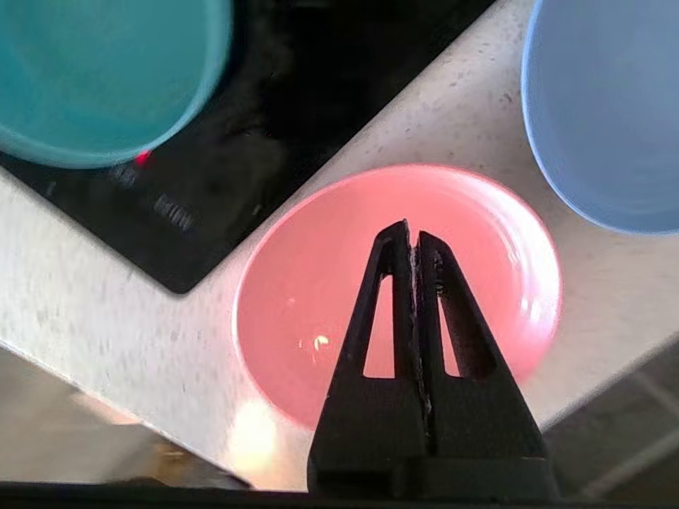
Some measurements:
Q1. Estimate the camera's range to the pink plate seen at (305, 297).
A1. Approximately 29 cm

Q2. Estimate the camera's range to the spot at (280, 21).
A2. Approximately 24 cm

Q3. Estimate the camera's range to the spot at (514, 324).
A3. Approximately 31 cm

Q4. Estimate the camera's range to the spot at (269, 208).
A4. Approximately 28 cm

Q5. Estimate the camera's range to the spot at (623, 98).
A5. Approximately 27 cm

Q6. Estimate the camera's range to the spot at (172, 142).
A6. Approximately 26 cm

